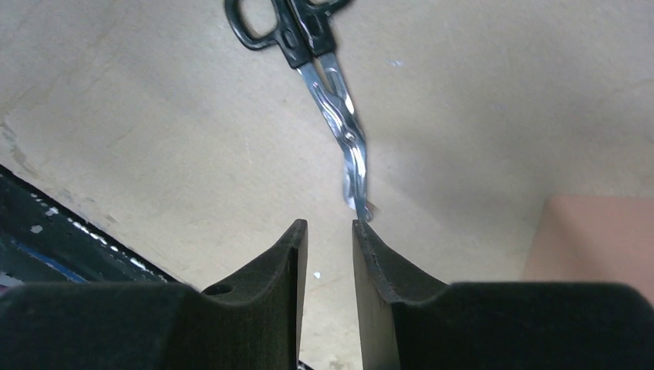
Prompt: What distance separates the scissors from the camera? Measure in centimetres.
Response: Around 16.2 cm.

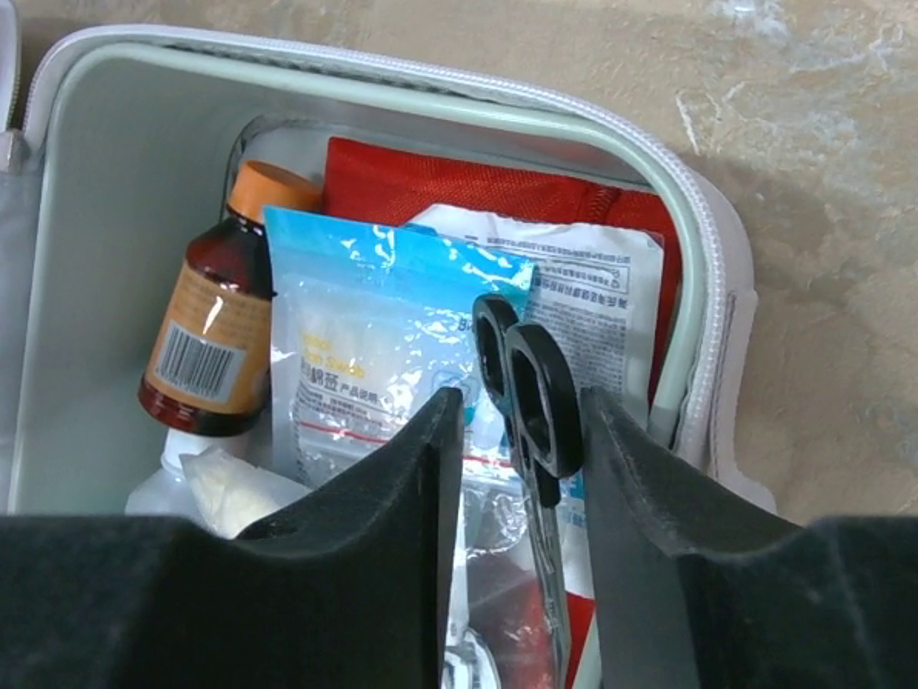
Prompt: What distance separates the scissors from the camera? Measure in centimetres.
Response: Around 15.9 cm.

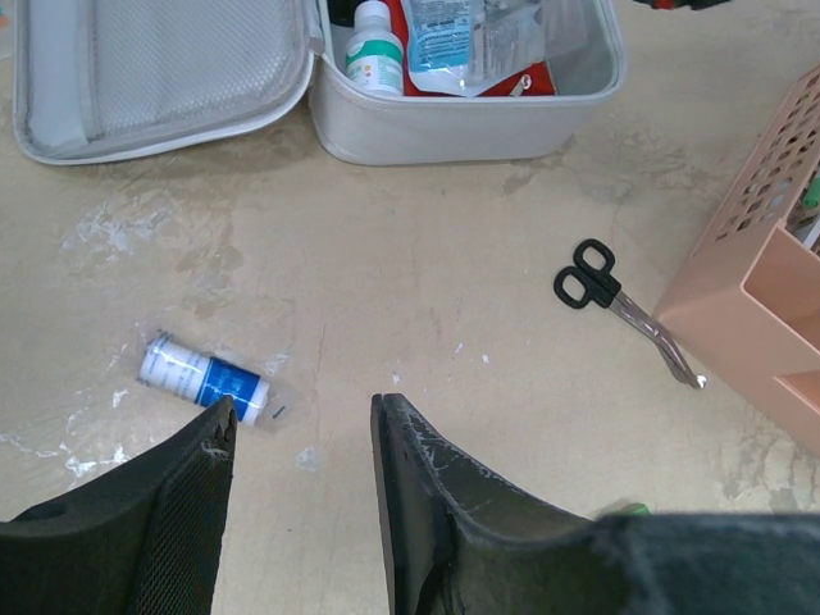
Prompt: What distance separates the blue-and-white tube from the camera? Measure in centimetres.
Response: Around 34.9 cm.

